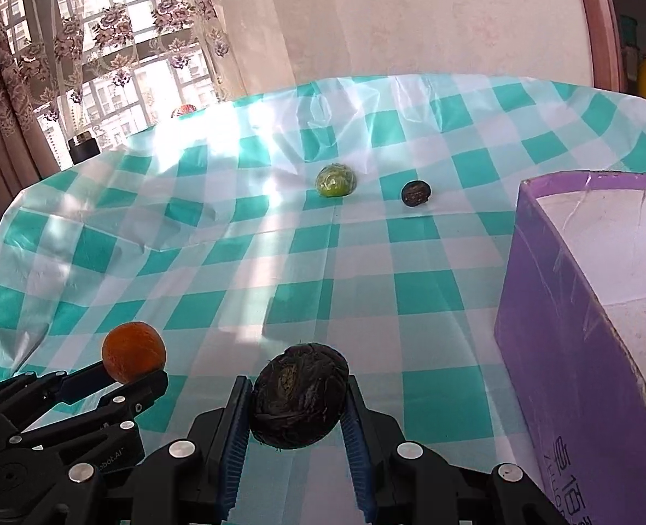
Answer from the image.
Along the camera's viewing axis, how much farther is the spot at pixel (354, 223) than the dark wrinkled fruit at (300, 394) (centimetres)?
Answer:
31.0 centimetres
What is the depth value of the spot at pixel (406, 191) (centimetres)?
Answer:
41.9 centimetres
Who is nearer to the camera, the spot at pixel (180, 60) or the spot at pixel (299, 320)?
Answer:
The spot at pixel (299, 320)
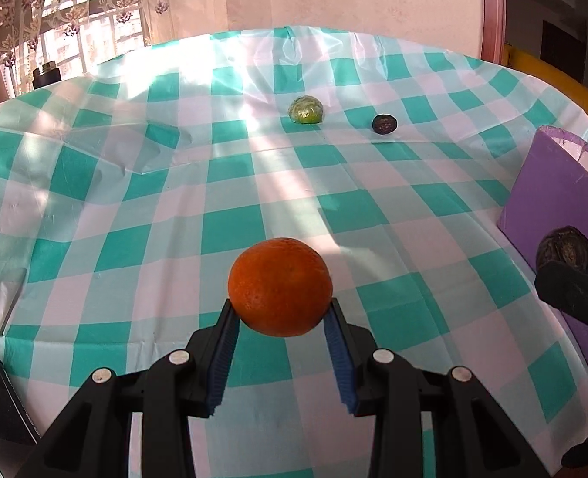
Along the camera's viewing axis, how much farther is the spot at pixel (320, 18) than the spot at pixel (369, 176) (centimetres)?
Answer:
41.6 centimetres
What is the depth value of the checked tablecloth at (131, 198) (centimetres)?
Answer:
28.1 centimetres
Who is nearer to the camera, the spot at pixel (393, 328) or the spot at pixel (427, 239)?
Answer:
The spot at pixel (393, 328)
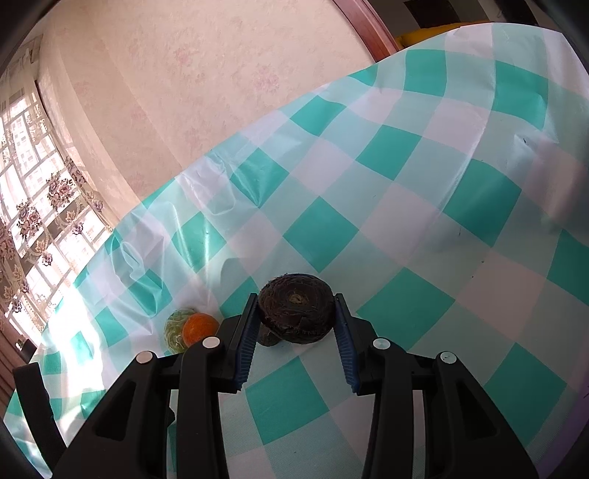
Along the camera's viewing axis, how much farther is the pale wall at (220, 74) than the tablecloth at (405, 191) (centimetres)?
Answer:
30.8 centimetres
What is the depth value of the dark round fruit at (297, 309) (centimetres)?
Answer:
10.3 centimetres
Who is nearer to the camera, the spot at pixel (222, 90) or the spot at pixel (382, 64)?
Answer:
The spot at pixel (382, 64)
